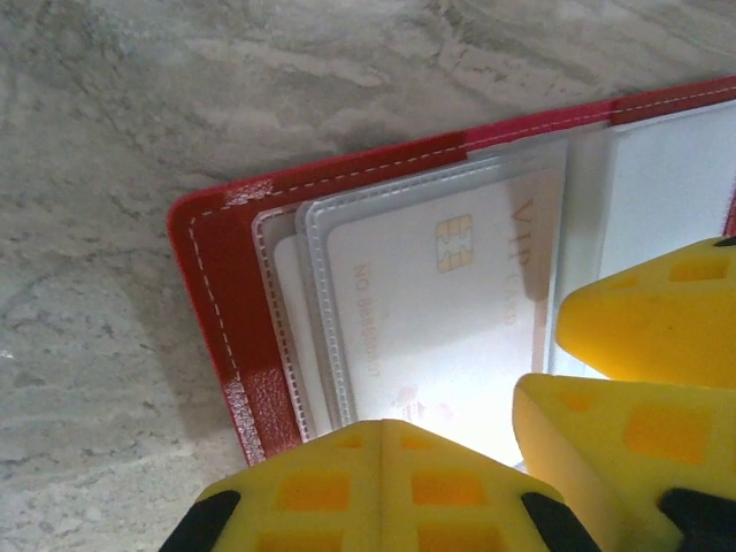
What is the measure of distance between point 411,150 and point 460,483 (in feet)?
0.198

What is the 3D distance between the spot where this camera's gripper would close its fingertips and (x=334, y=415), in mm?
14

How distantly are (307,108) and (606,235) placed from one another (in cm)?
8.6

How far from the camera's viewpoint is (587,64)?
10.2 cm

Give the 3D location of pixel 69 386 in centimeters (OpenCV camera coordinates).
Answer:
(-5.4, 2.0, 8.0)

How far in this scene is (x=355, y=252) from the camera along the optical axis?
9.0 centimetres

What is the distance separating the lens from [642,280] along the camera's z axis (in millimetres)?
100

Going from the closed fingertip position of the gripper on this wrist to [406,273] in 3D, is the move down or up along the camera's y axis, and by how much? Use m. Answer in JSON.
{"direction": "up", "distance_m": 0.036}

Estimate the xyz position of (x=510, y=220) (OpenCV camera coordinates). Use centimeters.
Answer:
(3.1, -1.3, 10.4)

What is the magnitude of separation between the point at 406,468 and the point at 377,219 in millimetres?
46

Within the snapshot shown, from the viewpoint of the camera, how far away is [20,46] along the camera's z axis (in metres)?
0.060

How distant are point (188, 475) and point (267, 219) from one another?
60mm

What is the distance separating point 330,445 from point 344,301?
1.11 inches

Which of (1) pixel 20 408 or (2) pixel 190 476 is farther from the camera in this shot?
(2) pixel 190 476

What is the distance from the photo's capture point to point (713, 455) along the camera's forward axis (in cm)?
5.7

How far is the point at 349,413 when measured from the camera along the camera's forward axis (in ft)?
0.339

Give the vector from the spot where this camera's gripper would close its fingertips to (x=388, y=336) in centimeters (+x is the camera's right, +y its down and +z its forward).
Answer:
(0.2, -2.2, 0.7)

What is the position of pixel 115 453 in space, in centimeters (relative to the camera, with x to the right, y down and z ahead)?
(-5.1, 3.5, 8.8)

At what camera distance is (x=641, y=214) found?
12.4 cm

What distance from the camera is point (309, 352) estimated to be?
3.70 inches

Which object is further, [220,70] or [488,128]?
[488,128]

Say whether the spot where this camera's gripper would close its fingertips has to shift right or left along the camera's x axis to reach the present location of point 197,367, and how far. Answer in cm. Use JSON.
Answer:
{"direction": "left", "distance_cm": 3.6}

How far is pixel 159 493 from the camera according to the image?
9.6 cm

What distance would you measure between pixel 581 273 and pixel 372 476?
8.3 cm

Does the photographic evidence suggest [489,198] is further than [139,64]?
Yes
